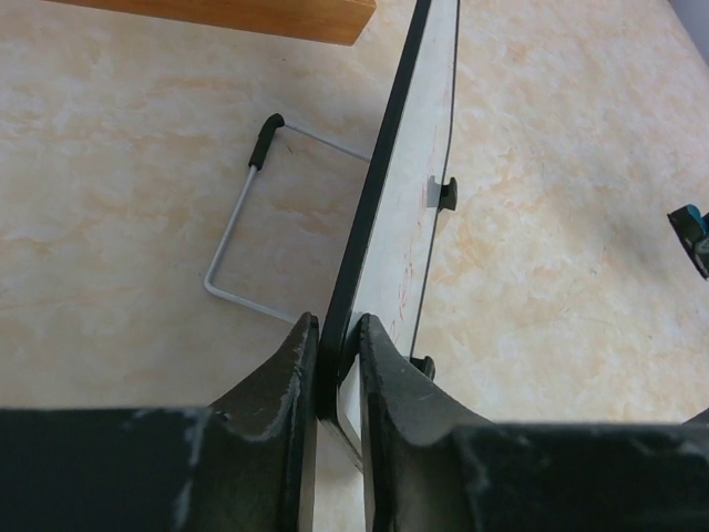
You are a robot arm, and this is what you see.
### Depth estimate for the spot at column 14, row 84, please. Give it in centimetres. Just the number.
29.1

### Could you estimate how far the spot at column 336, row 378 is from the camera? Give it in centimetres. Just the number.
11.7

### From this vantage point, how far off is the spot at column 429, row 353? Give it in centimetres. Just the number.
36.3

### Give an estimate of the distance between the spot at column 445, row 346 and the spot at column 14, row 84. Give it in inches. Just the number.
13.5

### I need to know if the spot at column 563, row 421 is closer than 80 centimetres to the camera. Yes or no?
Yes

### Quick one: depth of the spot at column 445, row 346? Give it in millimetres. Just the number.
372

